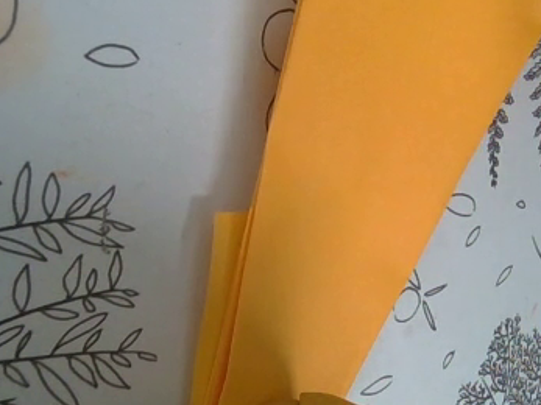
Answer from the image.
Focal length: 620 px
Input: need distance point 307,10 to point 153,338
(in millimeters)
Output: roughly 47 millimeters
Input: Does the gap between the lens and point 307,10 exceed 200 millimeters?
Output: no
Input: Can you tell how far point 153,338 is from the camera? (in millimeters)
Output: I'd say 79 millimeters.
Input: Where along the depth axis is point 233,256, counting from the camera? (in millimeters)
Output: 83 millimeters, roughly.
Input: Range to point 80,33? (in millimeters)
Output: Close to 67 millimeters.
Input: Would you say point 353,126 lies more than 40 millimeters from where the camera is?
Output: yes
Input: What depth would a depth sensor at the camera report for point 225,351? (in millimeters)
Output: About 85 millimeters.
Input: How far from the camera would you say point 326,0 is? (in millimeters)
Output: Roughly 81 millimeters.
